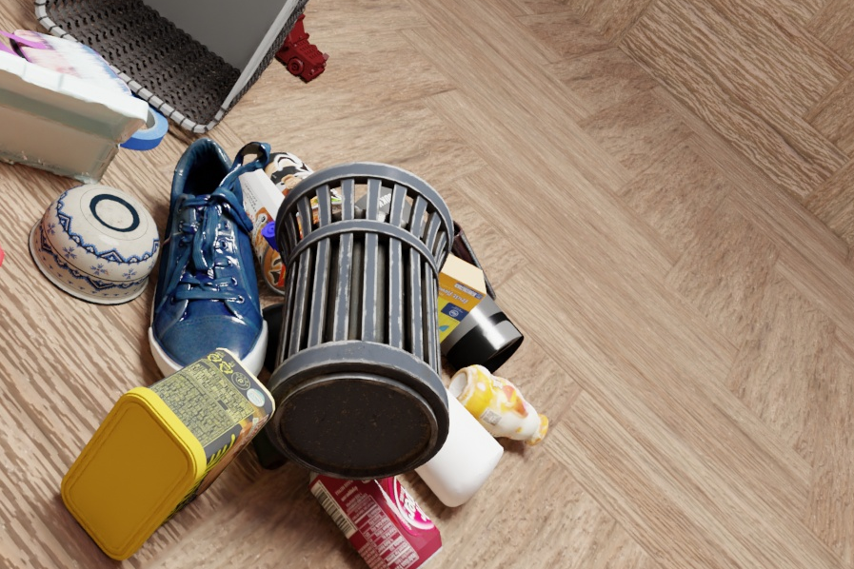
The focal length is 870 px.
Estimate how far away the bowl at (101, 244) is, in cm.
78.9
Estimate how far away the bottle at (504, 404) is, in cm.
92.3
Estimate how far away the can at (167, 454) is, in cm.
62.1
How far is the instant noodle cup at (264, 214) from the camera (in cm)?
93.1
